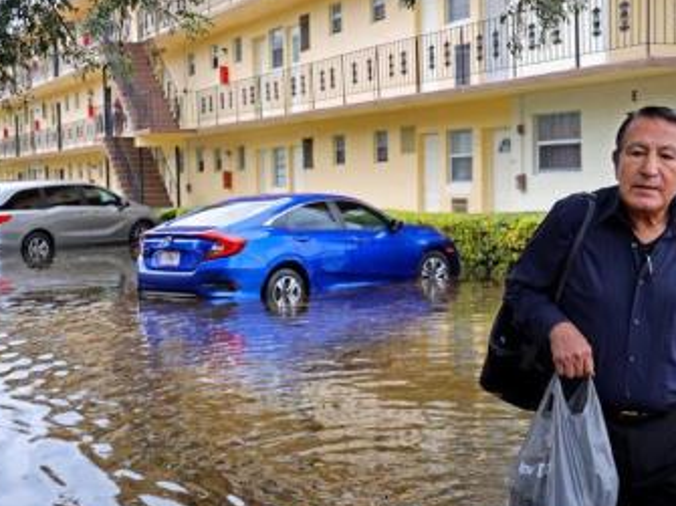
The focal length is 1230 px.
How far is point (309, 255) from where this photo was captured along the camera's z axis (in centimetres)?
1529

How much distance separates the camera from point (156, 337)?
40.9 feet

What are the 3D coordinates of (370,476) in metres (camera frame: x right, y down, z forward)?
(0.18, 1.22, 6.68)

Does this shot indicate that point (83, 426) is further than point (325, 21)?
No

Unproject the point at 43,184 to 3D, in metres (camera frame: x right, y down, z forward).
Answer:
(-6.28, -1.46, 26.61)

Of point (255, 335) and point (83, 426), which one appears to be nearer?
point (83, 426)

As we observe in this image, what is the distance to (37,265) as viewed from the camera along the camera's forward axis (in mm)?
24224

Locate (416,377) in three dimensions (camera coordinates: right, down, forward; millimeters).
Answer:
(626, 995, 9737)

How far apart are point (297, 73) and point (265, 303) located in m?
18.0

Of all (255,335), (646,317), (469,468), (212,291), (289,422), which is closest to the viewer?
(646,317)

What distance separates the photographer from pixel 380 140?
2901 cm

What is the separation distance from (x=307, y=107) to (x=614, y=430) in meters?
27.7

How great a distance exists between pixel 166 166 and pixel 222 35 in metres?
8.41

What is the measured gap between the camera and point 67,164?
61.7m

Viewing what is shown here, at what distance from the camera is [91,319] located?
46.5ft

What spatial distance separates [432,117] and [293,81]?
664cm

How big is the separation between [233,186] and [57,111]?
2321cm

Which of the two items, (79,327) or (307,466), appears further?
(79,327)

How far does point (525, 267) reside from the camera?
3732mm

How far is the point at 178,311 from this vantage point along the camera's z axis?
14.7 m

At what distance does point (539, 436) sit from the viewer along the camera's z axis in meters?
3.62

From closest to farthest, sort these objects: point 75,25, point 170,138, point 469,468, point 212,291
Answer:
point 469,468 < point 75,25 < point 212,291 < point 170,138

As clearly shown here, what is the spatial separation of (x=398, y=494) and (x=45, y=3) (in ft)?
14.8
